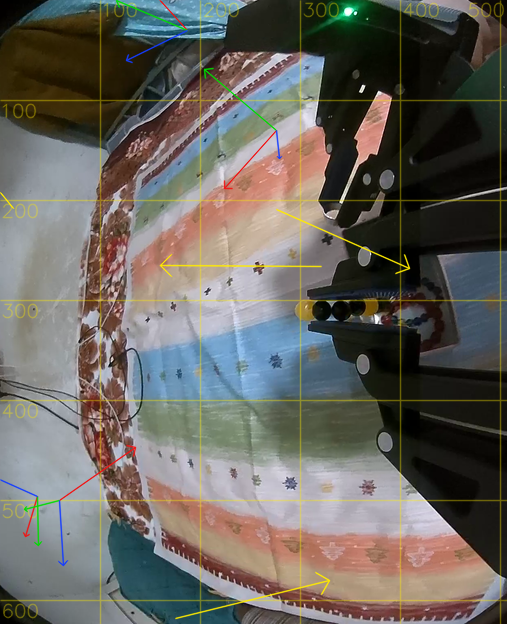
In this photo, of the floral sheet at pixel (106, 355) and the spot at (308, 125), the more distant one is the floral sheet at pixel (106, 355).
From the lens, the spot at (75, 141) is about 81.4cm away.
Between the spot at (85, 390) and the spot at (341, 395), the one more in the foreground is the spot at (341, 395).
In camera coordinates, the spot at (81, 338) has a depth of 74.0cm.
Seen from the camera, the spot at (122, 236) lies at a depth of 76.1cm.
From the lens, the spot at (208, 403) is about 41.7cm away.
